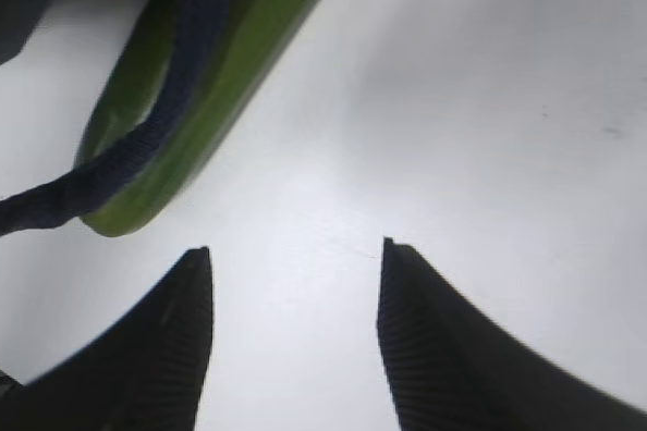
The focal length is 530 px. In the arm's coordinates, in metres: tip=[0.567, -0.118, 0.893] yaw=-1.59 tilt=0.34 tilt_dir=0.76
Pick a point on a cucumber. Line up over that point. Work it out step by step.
Cucumber: at (244, 50)
Going straight down, the gripper lands at: (349, 189)
Gap right in the image ≈ -0.032 m
Gap up in the image ≈ 0.053 m
Image right, in the arm's axes = (cos(yaw), sin(yaw)) = (cos(-1.59), sin(-1.59)) = (-0.019, -1.000)
Image up, in the arm's axes = (-sin(yaw), cos(yaw)) = (1.000, -0.019)
Move = gap right * image right + gap up * image up = -0.032 * (-0.019, -1.000) + 0.053 * (1.000, -0.019) = (0.054, 0.031) m
New position = tip + move = (0.567, -0.118) + (0.054, 0.031) = (0.621, -0.087) m
Length of the move = sqrt(0.054^2 + 0.031^2) = 0.062 m
Lined up before the move (within 0.02 m)? 0.062 >= 0.02, so no
